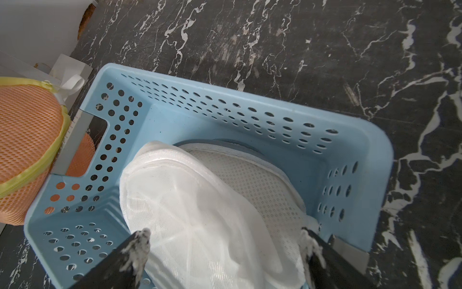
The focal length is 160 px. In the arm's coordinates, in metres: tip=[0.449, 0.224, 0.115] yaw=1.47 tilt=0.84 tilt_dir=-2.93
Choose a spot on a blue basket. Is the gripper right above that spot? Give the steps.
Blue basket: at (332, 152)
Spot straight below the gripper: (233, 233)
Offset right in the picture ≈ 0.079 m
Offset up in the picture ≈ 0.059 m
Picture right, in the arm's axes = (cos(yaw), sin(yaw)) = (cos(1.47), sin(1.47)) = (0.101, 0.995)
Picture up, in the arm's axes = (-sin(yaw), cos(yaw)) = (-0.995, 0.101)
Move = offset right × picture right + offset up × picture up = 0.079 × (0.101, 0.995) + 0.059 × (-0.995, 0.101) = (-0.051, 0.085) m
Goal = tip + move = (0.449, 0.224) + (-0.051, 0.085) = (0.398, 0.309) m
Length of the move = √((-0.051)² + 0.085²) = 0.099 m
Lined up (within 0.02 m)? 0.099 ≥ 0.02, so no
